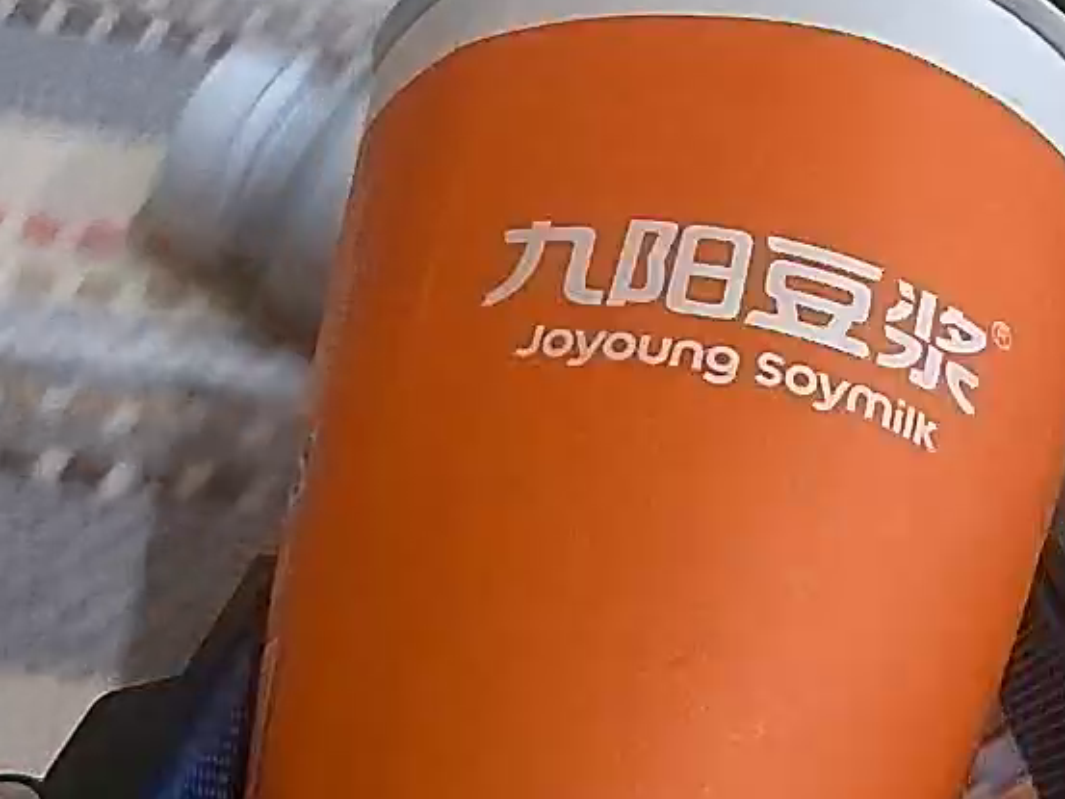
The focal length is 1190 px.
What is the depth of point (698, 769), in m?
0.08
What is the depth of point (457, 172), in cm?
9.8
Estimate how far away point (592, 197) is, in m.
0.09
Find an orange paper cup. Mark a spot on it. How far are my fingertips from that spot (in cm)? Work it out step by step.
Where the fingertips would meet: pixel (657, 579), depth ≈ 13.1 cm
Orange paper cup: pixel (721, 278), depth ≈ 8.8 cm
Ahead = object depth − fingertip depth = 8.8 − 13.1 = -4.3 cm
Right of the fingertips ≈ 0.5 cm
Down from the fingertips ≈ -3.4 cm
Distance = √(ahead² + right² + down²) = √((-4.3)² + 0.5² + (-3.4)²) = 5.5 cm
